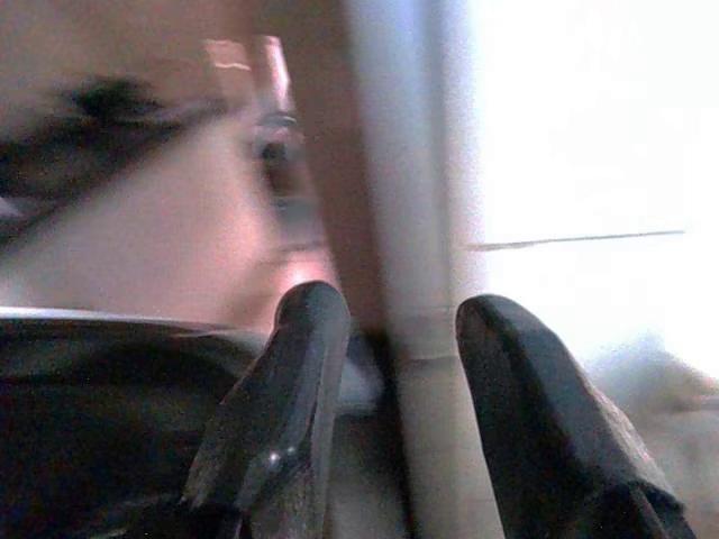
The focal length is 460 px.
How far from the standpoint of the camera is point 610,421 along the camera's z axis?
0.062 metres

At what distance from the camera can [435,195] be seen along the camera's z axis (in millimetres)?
243

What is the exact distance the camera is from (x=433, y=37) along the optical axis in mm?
199

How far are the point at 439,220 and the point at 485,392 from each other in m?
0.174

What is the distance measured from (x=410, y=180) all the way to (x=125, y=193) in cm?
75.0

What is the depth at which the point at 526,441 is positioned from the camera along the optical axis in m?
0.066

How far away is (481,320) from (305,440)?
0.149ft

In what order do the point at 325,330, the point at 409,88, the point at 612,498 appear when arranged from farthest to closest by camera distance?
the point at 409,88, the point at 325,330, the point at 612,498

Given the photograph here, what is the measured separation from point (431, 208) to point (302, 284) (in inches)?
6.37

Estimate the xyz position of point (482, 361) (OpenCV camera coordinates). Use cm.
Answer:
(2.3, 1.8, 8.9)

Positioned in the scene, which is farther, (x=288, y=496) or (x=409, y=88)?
(x=409, y=88)

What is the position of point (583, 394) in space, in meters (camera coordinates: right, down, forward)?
(0.031, 0.018, 0.065)

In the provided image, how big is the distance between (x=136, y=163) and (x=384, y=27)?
2.490 ft

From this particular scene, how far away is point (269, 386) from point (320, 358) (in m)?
0.010

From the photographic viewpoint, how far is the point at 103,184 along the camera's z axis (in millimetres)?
821

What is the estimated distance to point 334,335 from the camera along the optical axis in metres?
0.084

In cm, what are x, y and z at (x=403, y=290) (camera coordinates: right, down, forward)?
(2.4, 1.3, 27.6)

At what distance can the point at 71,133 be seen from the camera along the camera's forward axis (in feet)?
2.887

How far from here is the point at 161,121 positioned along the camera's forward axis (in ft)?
2.892

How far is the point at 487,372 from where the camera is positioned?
0.281 feet

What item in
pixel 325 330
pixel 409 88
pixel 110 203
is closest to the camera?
pixel 325 330

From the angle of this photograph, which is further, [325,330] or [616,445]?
[325,330]

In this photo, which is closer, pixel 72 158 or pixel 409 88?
pixel 409 88
